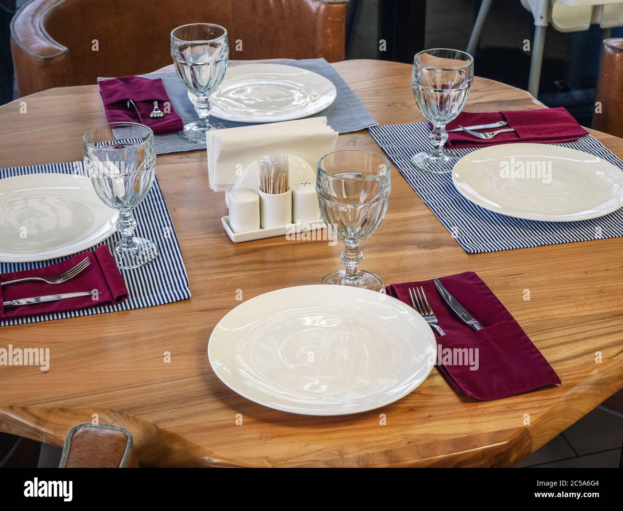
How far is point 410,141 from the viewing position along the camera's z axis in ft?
4.20

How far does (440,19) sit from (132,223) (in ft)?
8.53

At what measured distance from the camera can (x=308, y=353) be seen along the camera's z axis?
0.77m

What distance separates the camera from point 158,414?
27.7 inches

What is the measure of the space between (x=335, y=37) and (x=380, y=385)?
52.2 inches

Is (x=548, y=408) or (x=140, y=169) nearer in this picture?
(x=548, y=408)

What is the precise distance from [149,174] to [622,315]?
2.09 feet

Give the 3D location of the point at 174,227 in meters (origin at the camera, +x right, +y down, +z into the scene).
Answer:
(-0.20, -0.04, 1.03)

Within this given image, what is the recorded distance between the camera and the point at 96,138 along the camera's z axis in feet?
3.38

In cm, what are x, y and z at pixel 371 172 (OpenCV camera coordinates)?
(8, -11, 95)

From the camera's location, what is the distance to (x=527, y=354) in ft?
2.53

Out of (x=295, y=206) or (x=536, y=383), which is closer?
(x=536, y=383)

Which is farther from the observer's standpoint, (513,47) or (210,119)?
(513,47)

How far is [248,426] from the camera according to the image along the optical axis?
0.69 metres

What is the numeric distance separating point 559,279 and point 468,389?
27 centimetres

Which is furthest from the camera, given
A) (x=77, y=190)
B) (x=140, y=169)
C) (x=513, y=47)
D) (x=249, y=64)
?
(x=513, y=47)

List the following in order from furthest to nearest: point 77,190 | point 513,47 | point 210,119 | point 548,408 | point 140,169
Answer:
point 513,47
point 210,119
point 77,190
point 140,169
point 548,408

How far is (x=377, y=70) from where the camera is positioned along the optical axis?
1599 mm

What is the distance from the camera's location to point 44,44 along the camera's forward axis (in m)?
1.59

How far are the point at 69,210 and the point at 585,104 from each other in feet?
8.83

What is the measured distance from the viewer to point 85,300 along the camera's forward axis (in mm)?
863

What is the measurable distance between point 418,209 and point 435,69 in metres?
0.27

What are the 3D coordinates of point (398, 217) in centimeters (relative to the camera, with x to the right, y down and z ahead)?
(13, -6, 106)
